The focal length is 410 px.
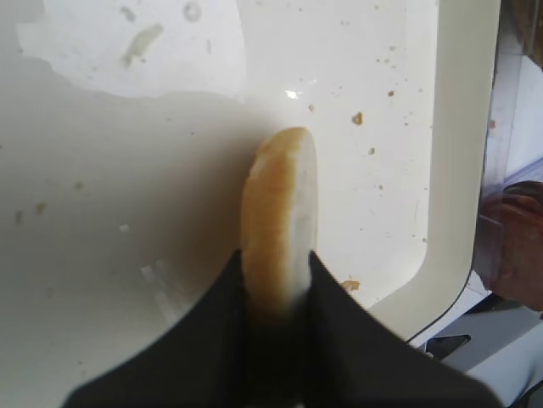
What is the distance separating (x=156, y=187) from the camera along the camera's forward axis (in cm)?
14.2

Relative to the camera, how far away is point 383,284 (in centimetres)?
23.8

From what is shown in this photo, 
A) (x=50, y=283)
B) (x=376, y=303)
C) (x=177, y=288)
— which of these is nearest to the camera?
(x=50, y=283)

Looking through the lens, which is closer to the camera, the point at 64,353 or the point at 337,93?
the point at 64,353

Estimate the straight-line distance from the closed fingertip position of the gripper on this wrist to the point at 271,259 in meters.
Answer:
0.035

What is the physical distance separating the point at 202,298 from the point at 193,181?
0.066 m

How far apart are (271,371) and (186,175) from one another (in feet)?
0.252

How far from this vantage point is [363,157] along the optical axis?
0.192 meters

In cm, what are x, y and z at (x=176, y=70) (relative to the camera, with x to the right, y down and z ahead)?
(-3.0, -3.6, 13.2)

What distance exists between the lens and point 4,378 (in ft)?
0.450

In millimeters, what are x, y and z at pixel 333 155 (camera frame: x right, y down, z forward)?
(26, -13, 180)

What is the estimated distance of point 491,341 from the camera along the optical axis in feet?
1.235

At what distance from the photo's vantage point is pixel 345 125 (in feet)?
0.585

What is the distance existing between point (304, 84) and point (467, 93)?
0.086m

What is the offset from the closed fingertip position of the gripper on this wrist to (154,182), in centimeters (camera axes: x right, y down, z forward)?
(-4.1, -2.9, 2.0)

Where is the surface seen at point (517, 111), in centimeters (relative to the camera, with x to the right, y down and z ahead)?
(14.7, -4.3, 25.2)

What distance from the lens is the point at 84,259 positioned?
137 mm

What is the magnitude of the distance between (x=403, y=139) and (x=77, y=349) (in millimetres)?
164

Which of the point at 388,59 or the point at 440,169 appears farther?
the point at 440,169

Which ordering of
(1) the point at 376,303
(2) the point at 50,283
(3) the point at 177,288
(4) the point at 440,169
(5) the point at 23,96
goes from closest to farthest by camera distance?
(5) the point at 23,96 → (2) the point at 50,283 → (3) the point at 177,288 → (4) the point at 440,169 → (1) the point at 376,303

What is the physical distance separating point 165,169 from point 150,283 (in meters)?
0.044

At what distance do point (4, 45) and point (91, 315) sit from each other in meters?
0.090

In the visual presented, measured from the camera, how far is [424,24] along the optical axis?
0.604 feet

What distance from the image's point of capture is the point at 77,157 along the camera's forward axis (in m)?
0.125

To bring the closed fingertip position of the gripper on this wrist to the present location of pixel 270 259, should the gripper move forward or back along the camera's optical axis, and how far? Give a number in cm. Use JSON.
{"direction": "back", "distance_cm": 3.3}

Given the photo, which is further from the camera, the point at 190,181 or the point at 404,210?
the point at 404,210

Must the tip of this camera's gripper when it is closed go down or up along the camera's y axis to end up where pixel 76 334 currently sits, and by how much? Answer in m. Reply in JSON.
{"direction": "down", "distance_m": 0.024}
